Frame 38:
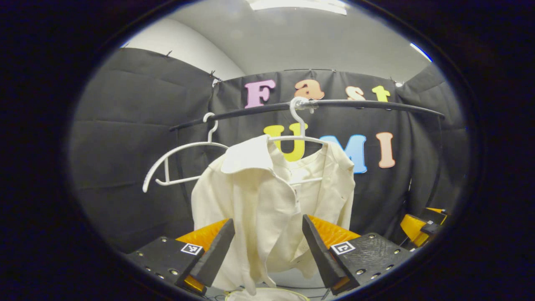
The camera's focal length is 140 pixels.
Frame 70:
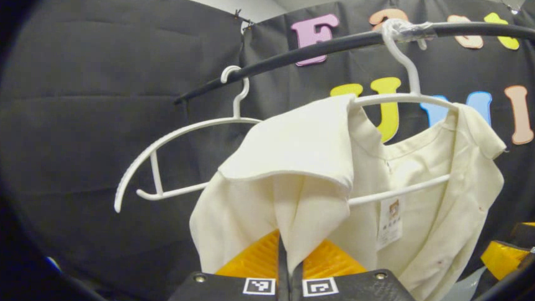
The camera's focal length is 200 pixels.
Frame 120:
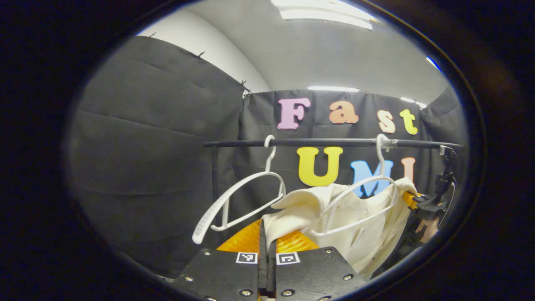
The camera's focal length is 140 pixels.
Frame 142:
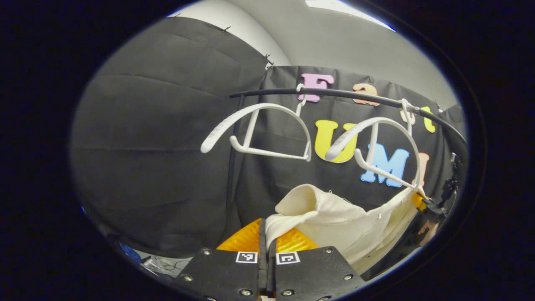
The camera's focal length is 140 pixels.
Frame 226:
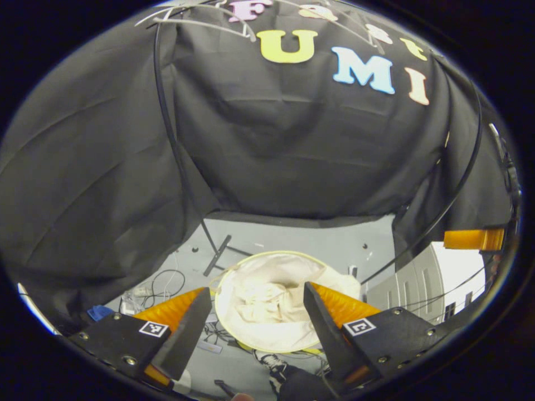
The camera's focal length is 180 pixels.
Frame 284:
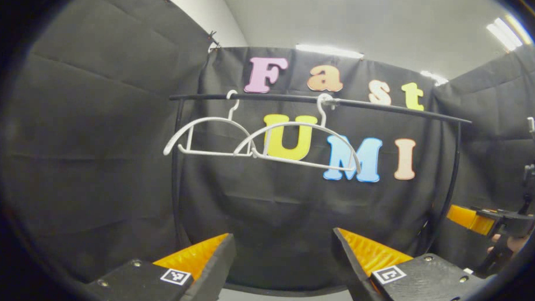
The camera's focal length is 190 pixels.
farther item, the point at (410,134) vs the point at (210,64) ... The point at (210,64)
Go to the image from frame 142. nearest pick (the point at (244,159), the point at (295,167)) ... The point at (295,167)
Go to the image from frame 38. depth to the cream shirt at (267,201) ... 184 millimetres
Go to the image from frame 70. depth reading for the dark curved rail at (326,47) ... 206 millimetres
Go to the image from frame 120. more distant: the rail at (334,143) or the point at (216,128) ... The point at (216,128)
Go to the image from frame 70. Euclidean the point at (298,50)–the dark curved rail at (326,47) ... 41 millimetres
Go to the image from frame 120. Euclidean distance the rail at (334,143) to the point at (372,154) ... 872 millimetres
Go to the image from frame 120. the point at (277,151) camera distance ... 1055 millimetres
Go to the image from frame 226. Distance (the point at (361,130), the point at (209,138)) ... 454 millimetres
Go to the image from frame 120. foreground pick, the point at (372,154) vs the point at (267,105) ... The point at (372,154)
